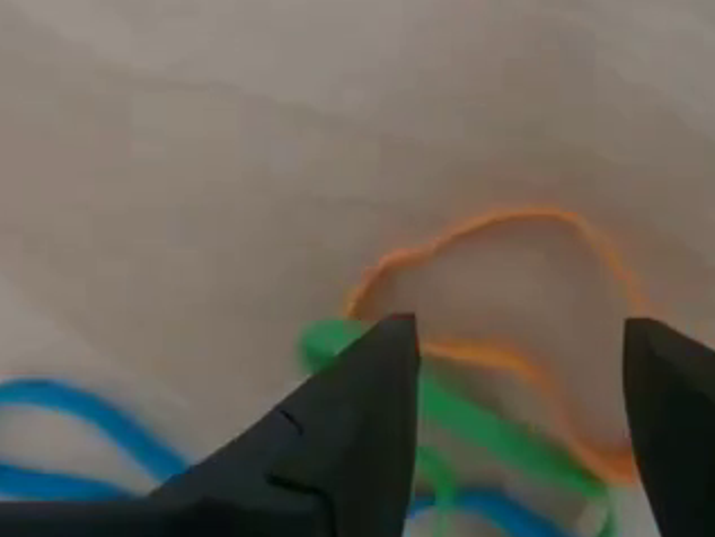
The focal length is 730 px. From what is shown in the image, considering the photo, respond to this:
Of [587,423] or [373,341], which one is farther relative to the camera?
[587,423]

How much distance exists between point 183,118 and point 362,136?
3.2 cm

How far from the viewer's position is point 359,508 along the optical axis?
74 millimetres

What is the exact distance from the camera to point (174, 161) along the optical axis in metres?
0.136

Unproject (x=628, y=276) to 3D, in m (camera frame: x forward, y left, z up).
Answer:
(0.125, -0.048, -0.001)

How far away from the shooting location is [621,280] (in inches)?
4.93

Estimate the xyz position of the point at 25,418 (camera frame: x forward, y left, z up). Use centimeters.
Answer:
(15.5, 6.5, -2.9)

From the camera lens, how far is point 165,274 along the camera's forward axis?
0.465 ft

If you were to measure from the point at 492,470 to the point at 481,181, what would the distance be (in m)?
0.055

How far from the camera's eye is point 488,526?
0.465ft

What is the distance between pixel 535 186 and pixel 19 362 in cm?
10.5

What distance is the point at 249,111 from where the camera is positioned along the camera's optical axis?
0.131 m

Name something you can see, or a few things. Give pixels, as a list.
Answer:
- orange rubber band (506, 303)

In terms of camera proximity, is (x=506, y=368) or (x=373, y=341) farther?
(x=506, y=368)

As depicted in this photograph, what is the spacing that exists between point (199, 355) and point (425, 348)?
1.70 inches

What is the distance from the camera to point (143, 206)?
13.9 centimetres

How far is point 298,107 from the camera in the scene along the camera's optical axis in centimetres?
12.9

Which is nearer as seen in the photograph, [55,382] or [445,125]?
[445,125]
